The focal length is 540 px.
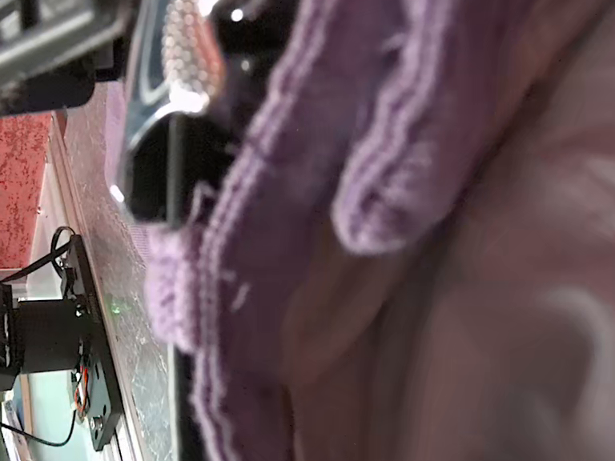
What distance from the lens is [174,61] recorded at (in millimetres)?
72

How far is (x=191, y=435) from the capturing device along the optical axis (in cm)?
8.1

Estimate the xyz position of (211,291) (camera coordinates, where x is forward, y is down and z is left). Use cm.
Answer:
(7.4, 0.8, 1.4)

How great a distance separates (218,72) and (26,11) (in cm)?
3.6

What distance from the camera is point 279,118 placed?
6.8 cm

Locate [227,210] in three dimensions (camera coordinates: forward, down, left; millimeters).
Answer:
(73, -3, 11)

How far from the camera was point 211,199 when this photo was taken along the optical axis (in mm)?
75

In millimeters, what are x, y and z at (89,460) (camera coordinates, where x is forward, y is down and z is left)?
(495, 213, 215)

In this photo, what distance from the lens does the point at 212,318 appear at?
7.5 cm

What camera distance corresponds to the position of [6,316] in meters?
0.437

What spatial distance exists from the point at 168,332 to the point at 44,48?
4.6cm

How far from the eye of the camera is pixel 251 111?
72mm

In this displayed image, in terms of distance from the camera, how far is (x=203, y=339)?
76mm

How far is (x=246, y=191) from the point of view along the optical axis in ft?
0.235
